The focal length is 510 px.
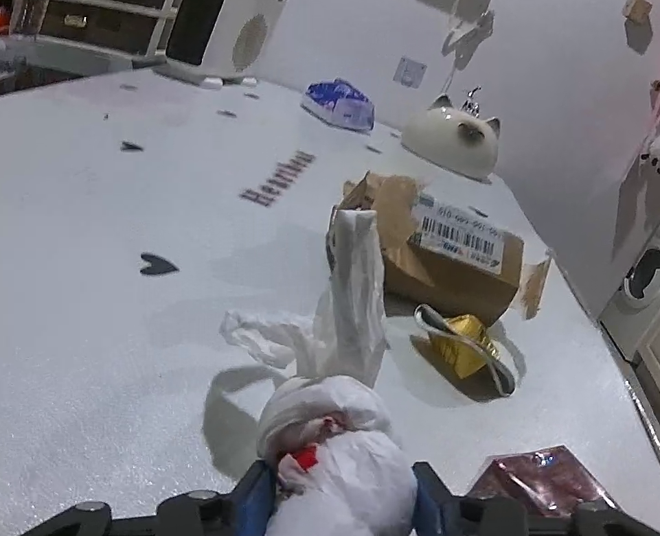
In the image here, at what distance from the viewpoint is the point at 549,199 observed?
1.062 m

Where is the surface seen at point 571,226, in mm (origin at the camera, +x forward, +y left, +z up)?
(1072, -542, 109)

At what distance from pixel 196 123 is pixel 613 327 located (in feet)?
9.359

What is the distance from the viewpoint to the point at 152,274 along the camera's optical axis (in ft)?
0.904

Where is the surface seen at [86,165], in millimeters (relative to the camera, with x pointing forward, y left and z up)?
(378, 195, 89)

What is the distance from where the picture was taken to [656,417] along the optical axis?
2053mm

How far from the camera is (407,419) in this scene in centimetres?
24.3

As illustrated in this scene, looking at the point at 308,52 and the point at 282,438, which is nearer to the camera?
the point at 282,438

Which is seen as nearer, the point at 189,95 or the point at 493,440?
the point at 493,440

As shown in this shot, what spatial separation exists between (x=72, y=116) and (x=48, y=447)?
1.418ft

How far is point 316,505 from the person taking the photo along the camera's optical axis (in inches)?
4.27

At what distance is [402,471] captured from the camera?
0.400 ft

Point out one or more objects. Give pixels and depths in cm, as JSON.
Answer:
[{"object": "white table", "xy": [1, 300], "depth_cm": 21.1}, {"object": "knotted white plastic bag", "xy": [344, 471], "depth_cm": 11.8}]

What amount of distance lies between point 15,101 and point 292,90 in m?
0.659

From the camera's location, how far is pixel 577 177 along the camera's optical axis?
3.378ft

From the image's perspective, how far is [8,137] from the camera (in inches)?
15.14

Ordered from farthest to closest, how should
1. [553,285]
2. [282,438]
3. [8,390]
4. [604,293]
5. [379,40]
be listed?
[604,293] → [379,40] → [553,285] → [8,390] → [282,438]

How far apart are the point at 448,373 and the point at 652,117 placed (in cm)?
99.3
